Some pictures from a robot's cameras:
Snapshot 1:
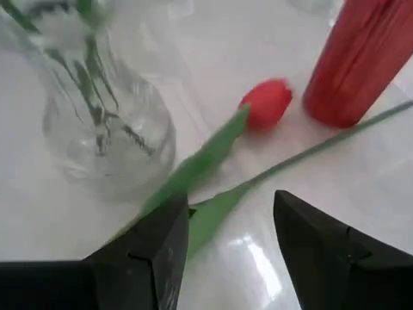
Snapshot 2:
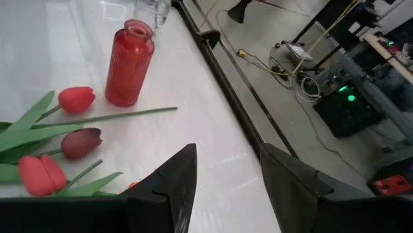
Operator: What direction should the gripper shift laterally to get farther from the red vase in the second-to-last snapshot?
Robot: Left.
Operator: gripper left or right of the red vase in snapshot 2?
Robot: Right.
